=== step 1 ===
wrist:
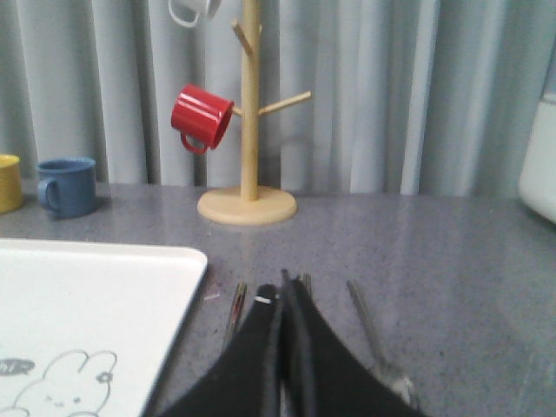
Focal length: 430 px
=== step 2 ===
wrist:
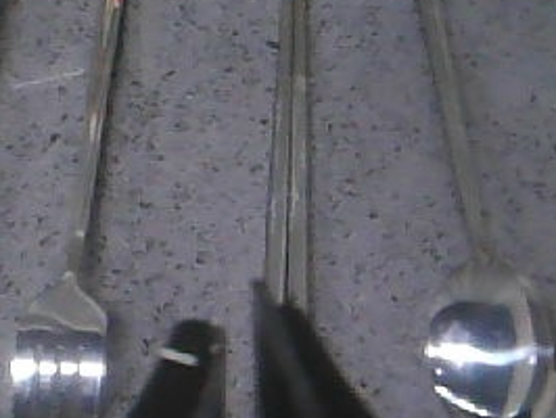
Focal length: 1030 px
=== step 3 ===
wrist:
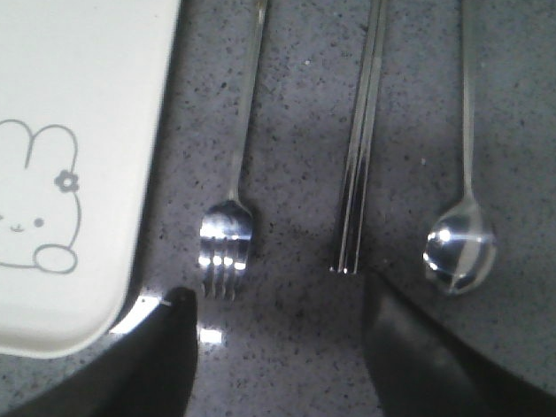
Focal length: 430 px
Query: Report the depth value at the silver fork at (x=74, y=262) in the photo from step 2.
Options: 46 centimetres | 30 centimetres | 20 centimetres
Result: 30 centimetres
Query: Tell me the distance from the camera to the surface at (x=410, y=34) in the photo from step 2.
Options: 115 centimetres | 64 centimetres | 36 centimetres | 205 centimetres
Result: 36 centimetres
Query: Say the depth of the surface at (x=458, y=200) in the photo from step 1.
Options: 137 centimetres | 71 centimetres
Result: 71 centimetres
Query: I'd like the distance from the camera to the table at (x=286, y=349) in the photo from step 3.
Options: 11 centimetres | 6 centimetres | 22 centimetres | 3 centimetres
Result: 22 centimetres
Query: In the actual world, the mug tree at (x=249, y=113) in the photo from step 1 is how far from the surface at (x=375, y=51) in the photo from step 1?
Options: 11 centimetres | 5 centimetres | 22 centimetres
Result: 22 centimetres
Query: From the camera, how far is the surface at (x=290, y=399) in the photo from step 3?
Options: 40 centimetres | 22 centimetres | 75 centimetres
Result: 22 centimetres
